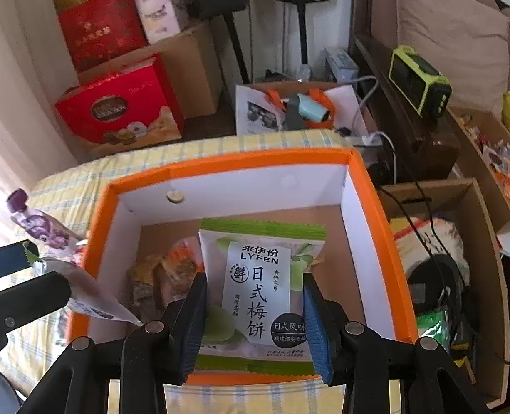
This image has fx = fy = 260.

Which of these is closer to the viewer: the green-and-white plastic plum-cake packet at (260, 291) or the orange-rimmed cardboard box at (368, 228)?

the green-and-white plastic plum-cake packet

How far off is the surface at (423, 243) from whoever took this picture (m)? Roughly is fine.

0.36m

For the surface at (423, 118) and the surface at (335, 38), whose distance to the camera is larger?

the surface at (335, 38)

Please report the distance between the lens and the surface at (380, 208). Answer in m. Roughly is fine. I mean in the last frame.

0.18m

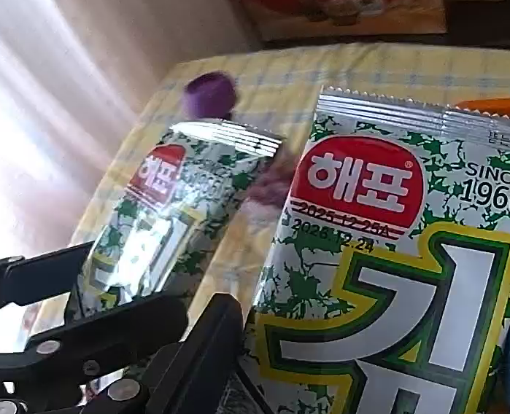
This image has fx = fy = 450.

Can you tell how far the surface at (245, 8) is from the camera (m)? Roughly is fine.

0.71m

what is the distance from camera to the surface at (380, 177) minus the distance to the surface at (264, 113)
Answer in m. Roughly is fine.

-0.27m

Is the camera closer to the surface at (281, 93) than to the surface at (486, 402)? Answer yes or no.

no

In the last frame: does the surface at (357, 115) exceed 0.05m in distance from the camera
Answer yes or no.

yes

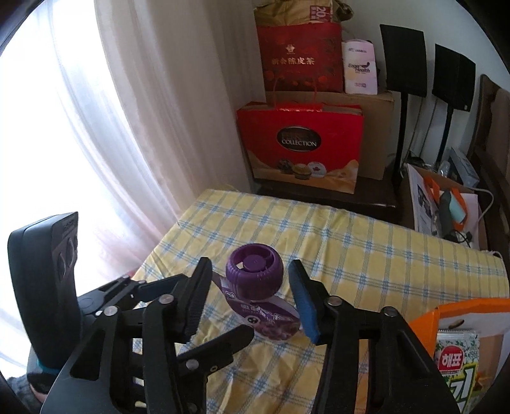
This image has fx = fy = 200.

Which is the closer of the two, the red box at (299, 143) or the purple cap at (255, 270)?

the purple cap

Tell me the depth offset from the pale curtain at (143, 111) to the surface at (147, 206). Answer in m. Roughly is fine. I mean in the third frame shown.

0.13m

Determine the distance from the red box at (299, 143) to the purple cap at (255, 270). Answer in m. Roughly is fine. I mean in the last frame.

0.45m

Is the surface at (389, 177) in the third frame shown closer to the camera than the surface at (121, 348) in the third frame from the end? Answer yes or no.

no

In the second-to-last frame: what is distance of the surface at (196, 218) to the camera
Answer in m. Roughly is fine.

0.15m

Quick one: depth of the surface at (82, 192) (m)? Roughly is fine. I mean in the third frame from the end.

0.35m

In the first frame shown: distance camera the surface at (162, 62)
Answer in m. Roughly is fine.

0.56m

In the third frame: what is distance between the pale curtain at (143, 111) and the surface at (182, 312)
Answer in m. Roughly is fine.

0.27m

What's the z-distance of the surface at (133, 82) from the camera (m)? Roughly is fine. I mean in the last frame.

0.19m

